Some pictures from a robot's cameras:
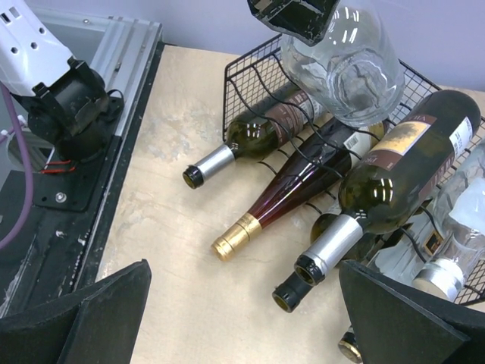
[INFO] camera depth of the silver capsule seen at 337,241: 11.4 in
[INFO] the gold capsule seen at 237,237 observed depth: 15.7 in
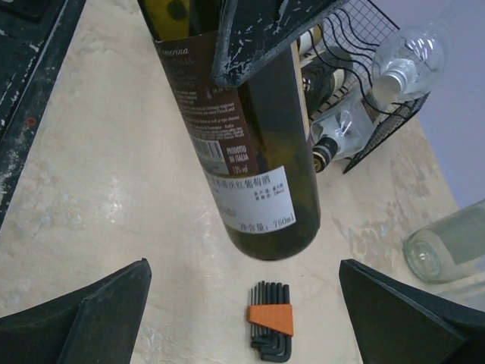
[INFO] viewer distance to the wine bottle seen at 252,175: 7.4 in
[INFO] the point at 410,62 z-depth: 15.9 in
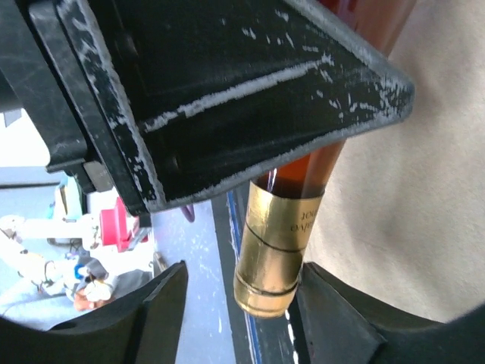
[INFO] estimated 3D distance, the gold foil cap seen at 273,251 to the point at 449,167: 3.0 in
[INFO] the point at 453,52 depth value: 4.8 in
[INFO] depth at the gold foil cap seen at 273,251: 4.9 in
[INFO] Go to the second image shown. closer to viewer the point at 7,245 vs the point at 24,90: the point at 7,245
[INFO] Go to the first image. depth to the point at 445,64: 25.0 in
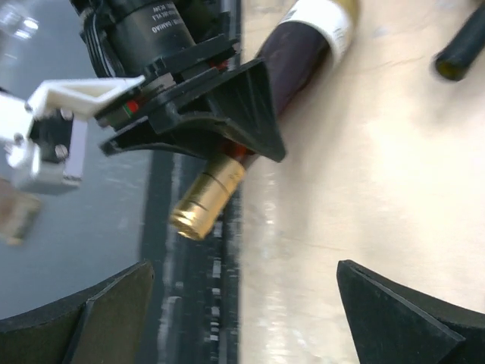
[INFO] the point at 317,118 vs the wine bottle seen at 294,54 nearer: the wine bottle seen at 294,54
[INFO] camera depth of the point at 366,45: 15.4 in
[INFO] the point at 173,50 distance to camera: 7.9 in
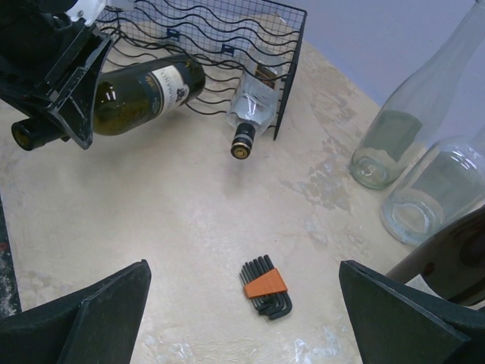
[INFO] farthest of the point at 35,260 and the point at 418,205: the point at 418,205
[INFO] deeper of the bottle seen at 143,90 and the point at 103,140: the point at 103,140
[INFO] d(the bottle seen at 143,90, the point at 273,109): 8.0 in
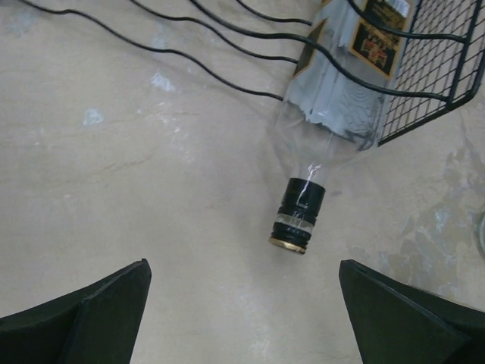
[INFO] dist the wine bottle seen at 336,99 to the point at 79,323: 8.1 in
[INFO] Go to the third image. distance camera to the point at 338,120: 3.7 in
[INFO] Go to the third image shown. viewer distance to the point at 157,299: 3.7 in
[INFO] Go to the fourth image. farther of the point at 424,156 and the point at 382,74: the point at 382,74
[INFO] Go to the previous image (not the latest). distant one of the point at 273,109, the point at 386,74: the point at 386,74
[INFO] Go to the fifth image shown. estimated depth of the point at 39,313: 3.2 in
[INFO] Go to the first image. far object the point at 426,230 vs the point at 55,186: the point at 55,186
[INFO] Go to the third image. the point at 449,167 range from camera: 4.9 in
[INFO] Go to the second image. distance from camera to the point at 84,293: 3.8 in
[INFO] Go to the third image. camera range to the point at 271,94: 3.4 in
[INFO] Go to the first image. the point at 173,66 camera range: 23.4 in
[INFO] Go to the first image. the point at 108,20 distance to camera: 24.7 in
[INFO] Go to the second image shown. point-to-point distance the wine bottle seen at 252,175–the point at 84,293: 4.3 in
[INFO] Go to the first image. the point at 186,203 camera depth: 18.4 in
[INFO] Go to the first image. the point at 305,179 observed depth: 17.1 in
